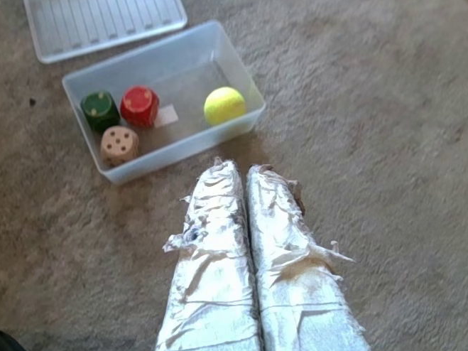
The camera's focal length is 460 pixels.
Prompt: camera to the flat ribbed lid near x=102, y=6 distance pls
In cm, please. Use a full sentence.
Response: Along the camera's viewing axis, the flat ribbed lid near x=102, y=6 is 83.5 cm out.

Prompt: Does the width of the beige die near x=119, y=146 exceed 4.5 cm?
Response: Yes

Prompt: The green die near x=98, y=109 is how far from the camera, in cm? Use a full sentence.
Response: From the viewpoint of this photo, the green die near x=98, y=109 is 70.5 cm away.

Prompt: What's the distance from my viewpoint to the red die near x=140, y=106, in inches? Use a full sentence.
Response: From where the picture was taken, the red die near x=140, y=106 is about 28.0 in away.

